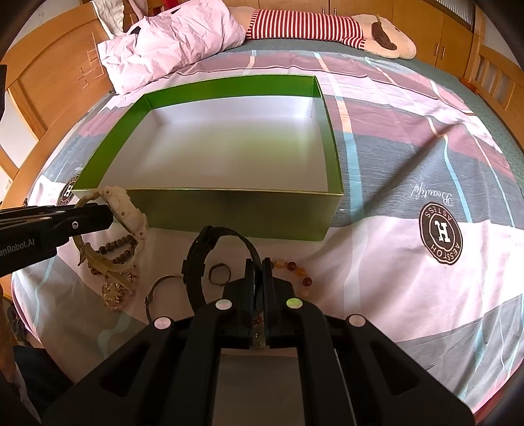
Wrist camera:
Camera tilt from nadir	31°
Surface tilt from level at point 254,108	87°
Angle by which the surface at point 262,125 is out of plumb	90°
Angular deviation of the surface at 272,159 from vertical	89°
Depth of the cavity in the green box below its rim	7.0 centimetres
